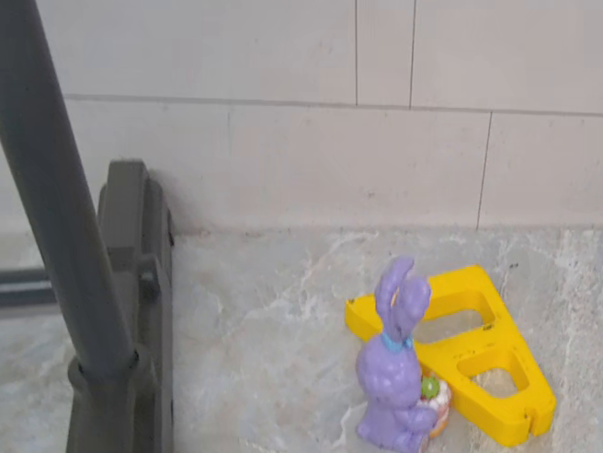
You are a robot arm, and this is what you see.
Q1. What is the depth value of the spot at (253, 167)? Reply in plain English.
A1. 48.5 cm from the camera.

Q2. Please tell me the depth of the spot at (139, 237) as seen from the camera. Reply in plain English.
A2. The camera is 39.0 cm from the spot at (139, 237).

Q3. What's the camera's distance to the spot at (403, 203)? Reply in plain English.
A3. About 49.8 cm.

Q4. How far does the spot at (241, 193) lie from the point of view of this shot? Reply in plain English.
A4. Looks like 49.3 cm.

